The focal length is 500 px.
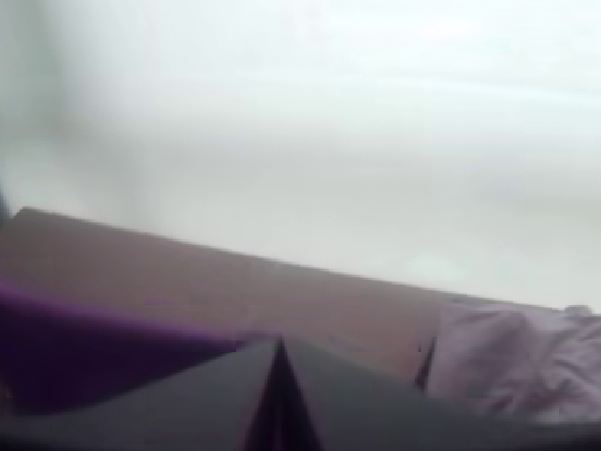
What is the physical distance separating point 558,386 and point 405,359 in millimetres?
198

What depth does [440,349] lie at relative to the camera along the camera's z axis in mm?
498

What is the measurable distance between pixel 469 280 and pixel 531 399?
0.371 meters

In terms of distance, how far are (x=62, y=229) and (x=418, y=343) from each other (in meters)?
0.685

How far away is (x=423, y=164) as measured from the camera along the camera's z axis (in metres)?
0.679

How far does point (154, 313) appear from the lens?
68.1 centimetres

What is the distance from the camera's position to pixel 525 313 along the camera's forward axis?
1.578 ft

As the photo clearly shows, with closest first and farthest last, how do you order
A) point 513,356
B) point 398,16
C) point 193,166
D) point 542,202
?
point 513,356 → point 398,16 → point 542,202 → point 193,166

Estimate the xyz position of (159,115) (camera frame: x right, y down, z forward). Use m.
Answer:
(-0.244, -0.190, 0.822)

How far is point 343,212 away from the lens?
0.793m

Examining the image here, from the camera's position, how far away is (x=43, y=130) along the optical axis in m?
0.993

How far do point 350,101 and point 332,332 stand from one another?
1.012ft

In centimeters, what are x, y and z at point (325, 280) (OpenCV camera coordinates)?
(3.4, 7.6, 68.5)

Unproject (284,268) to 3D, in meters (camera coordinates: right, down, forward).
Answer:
(-0.023, 0.063, 0.716)

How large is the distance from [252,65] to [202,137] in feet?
0.592

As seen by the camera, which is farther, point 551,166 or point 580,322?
point 551,166

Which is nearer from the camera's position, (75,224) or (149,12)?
(149,12)

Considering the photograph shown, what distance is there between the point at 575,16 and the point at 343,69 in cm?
30.9

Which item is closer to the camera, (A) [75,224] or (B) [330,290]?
(B) [330,290]

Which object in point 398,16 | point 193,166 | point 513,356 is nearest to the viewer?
point 513,356

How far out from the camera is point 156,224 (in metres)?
1.017

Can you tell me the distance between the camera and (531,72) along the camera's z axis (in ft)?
1.740

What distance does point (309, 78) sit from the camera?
2.175 feet
